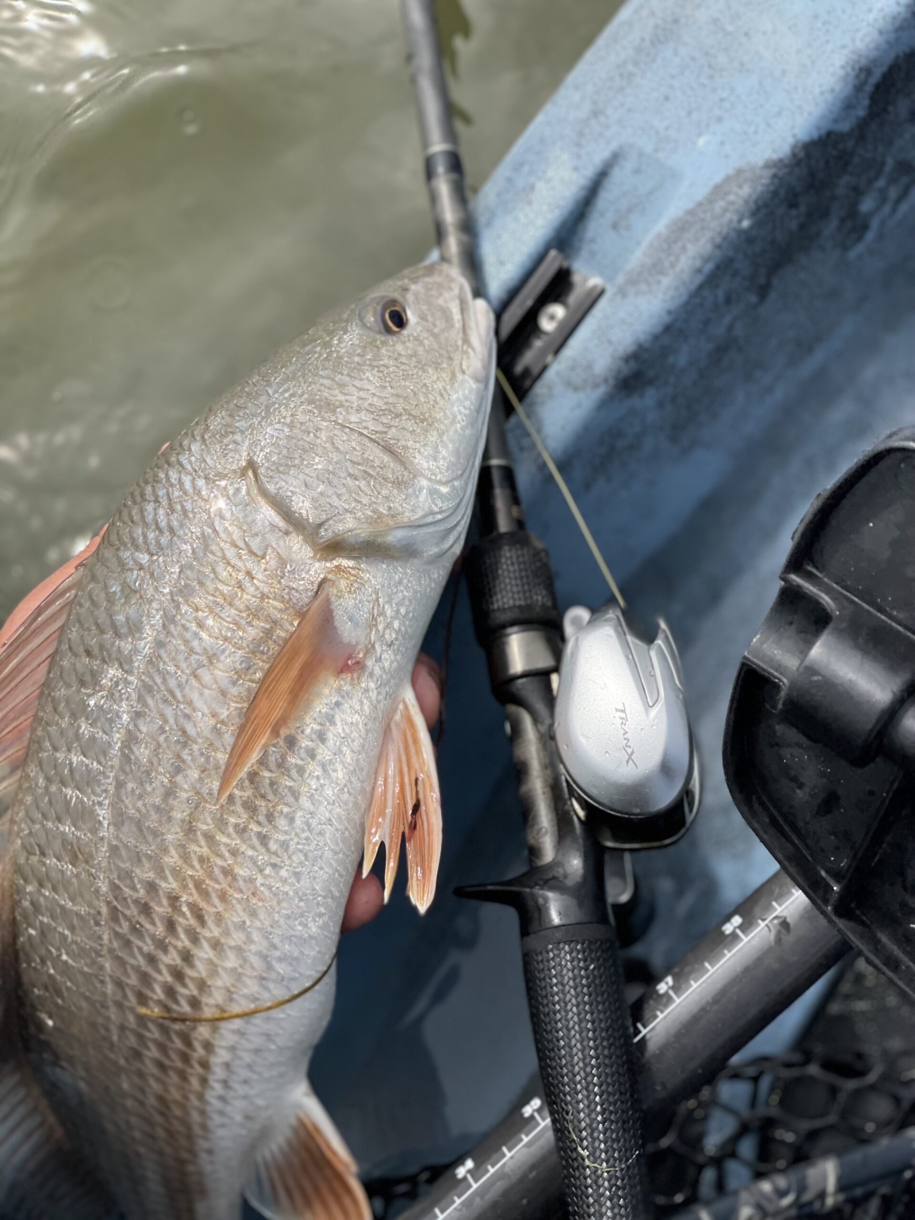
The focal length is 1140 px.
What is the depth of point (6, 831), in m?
0.377
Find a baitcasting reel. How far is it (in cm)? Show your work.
Location: (625, 730)
Edges: (600, 610), (647, 847)
Size in pixels = sqrt((647 - 600)^2 + (847 - 610)^2) = 242 px
Real size: about 7.4 cm
Depth = focal length * real size / size in pixels = 1140 * 7.4 / 242 = 34.9 cm
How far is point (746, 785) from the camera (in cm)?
30.1
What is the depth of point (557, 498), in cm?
48.3
